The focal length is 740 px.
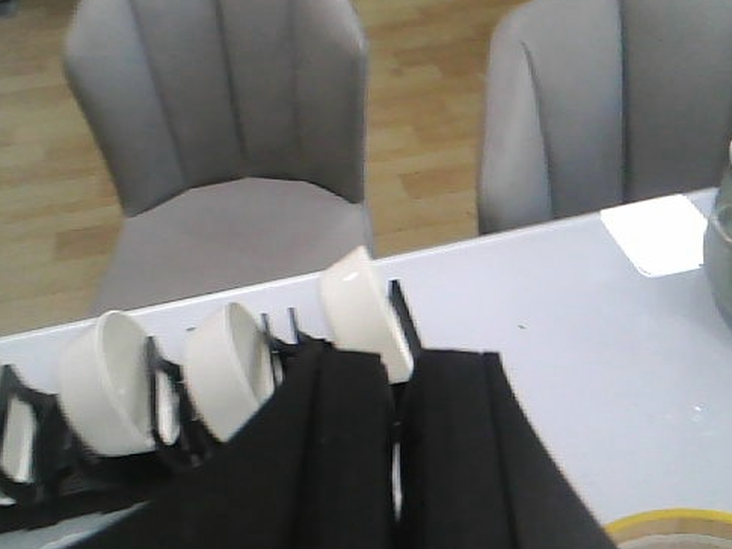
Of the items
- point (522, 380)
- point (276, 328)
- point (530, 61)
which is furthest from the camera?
point (530, 61)

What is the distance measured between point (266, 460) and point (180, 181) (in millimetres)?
1370

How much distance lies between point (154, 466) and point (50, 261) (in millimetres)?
1639

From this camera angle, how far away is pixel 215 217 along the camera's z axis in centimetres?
131.9

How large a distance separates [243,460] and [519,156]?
85.1 cm

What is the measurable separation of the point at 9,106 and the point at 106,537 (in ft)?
9.863

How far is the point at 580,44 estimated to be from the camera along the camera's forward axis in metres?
0.896

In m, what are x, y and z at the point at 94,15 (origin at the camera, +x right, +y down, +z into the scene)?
(-0.436, -0.416, 1.197)

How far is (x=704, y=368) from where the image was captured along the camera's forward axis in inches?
25.95

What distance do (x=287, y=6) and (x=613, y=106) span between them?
1.917 ft

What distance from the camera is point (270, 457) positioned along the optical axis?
0.084 meters

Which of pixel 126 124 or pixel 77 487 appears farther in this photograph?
pixel 126 124

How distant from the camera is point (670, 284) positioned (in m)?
0.736

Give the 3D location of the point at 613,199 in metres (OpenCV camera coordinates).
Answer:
(0.335, -0.101, 0.986)

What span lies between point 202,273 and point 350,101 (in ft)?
1.217

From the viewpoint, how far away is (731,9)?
89.2 centimetres

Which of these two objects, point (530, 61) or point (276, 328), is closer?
point (276, 328)

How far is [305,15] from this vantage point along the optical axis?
1213 millimetres

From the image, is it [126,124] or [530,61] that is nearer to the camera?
[530,61]

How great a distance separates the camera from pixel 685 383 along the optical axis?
2.128 ft

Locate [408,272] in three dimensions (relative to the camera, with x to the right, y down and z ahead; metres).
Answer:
(0.044, -0.002, 0.774)

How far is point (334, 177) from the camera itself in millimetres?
1314

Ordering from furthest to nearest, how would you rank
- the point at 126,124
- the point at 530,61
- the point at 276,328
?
1. the point at 126,124
2. the point at 530,61
3. the point at 276,328
